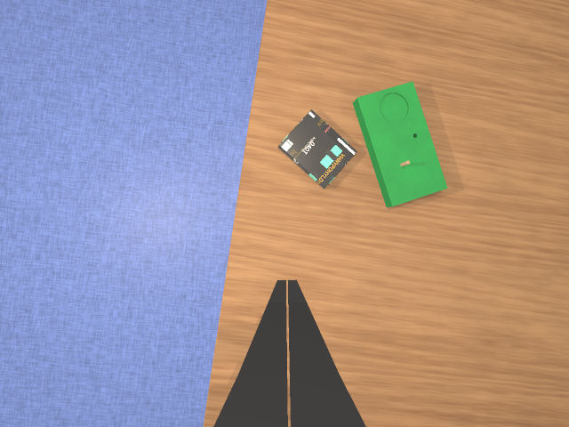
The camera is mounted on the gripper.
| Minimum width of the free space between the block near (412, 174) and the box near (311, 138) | 2.2cm |
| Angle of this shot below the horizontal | 84° |
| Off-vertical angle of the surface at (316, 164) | 90° |
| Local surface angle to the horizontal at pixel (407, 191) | 0° |
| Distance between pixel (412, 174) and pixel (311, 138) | 16.0cm |
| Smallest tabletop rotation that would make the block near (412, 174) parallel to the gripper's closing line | 73° |
